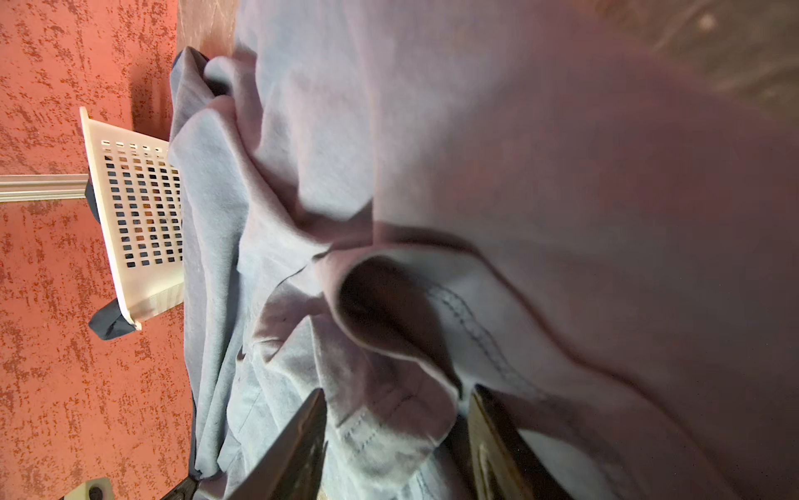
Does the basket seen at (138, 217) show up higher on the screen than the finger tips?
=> Yes
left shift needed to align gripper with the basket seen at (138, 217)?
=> Yes
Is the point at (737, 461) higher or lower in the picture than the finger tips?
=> Lower
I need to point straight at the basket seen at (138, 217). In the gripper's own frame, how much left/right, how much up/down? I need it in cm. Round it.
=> 33 cm left; 5 cm down
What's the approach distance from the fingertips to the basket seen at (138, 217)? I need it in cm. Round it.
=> 28 cm
